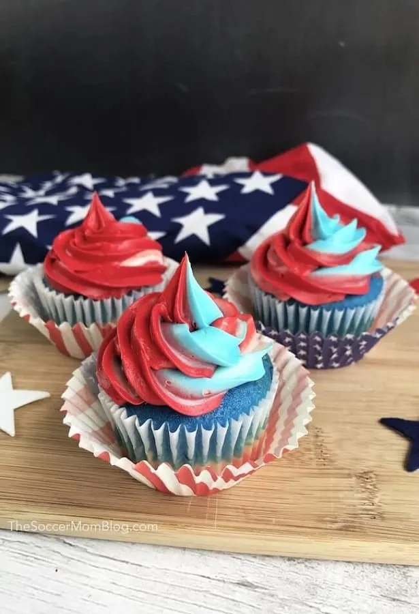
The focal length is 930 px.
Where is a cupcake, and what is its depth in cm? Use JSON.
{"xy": [187, 378], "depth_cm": 32.6}
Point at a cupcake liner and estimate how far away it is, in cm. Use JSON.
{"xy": [190, 476], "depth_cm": 32.8}
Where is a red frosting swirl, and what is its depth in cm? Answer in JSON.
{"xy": [159, 352], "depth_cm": 32.9}
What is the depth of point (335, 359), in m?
0.408
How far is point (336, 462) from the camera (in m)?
0.356
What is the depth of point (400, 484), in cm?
34.6
